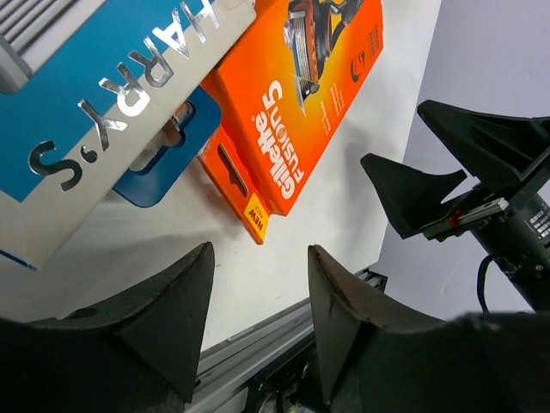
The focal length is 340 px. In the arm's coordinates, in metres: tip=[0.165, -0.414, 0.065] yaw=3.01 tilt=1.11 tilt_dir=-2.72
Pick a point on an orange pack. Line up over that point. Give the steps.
Orange pack: pixel (285, 85)
Spot straight below the gripper: (186, 226)
Gap right in the picture: about 0.052 m
Gap up in the picture: about 0.065 m
Picture right, in the arm's axes = (cos(yaw), sin(yaw)) = (cos(3.01), sin(3.01)) = (-0.991, 0.131)
Picture up, in the arm's axes = (-sin(yaw), cos(yaw)) = (-0.131, -0.991)
Move = gap right * picture right + gap up * picture up = 0.052 * (-0.991, 0.131) + 0.065 * (-0.131, -0.991) = (-0.060, -0.058) m
Target = tip + move = (0.165, -0.414) + (-0.060, -0.058) = (0.105, -0.472) m
Distance to move = sqrt((-0.060)^2 + (-0.058)^2) = 0.083 m
Lined up before moving (within 0.02 m)? 0.083 >= 0.02, so no
